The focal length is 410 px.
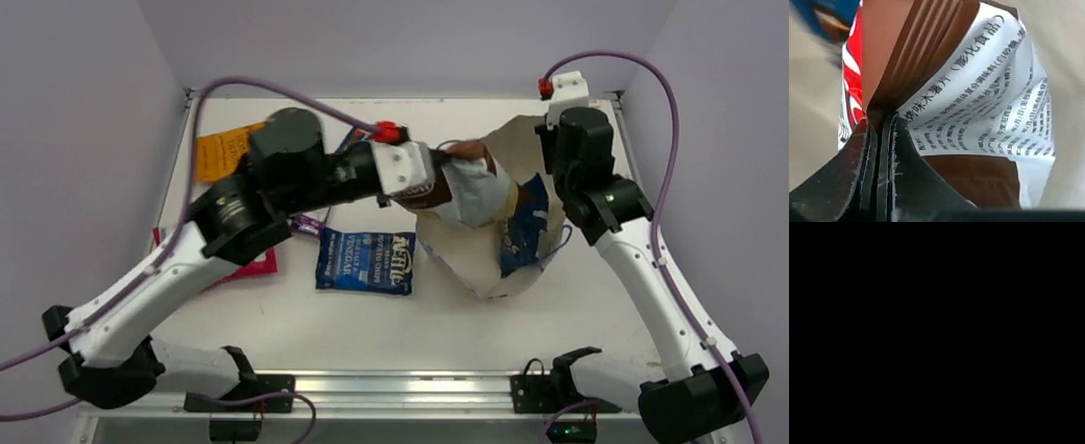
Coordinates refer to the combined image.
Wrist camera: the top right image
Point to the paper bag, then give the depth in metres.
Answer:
(1084,33), 0.453 metres

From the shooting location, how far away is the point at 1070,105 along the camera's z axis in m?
0.45

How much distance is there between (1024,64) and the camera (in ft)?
0.50

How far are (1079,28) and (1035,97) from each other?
32.7 centimetres

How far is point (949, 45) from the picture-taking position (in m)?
0.13

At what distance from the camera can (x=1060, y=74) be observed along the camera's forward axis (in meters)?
0.45

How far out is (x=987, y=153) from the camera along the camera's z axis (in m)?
0.15

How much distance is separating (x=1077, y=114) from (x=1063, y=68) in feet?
0.17

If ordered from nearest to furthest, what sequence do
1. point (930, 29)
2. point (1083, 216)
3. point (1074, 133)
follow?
point (1083, 216) < point (930, 29) < point (1074, 133)

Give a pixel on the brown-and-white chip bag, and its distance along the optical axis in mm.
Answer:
(959, 85), 139 mm

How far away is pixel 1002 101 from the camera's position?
15.3 cm

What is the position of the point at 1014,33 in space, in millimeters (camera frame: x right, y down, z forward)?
(27, -27, 144)

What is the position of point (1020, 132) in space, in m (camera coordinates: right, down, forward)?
(0.032, 0.008, 0.160)

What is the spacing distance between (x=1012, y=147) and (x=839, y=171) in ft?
0.28

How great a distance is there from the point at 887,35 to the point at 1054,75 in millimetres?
354

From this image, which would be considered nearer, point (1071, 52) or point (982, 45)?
point (982, 45)

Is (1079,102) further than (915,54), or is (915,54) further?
(1079,102)

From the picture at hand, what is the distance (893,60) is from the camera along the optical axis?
0.421 feet

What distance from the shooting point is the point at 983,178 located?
149 millimetres
